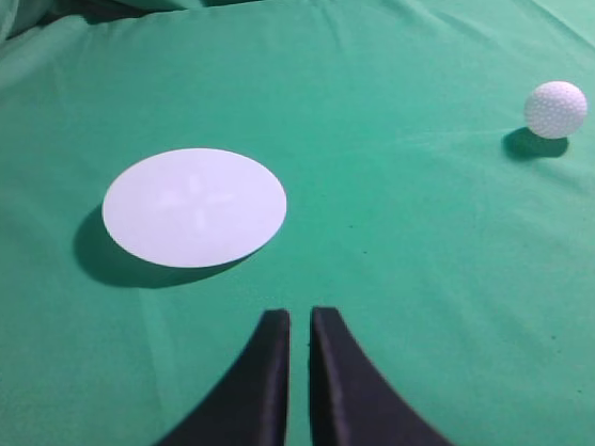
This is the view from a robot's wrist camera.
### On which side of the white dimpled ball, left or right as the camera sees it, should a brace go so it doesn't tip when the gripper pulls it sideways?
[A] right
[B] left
[B]

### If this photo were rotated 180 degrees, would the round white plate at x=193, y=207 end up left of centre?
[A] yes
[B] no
[B]

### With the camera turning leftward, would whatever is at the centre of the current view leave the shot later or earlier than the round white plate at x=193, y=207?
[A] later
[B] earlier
[B]

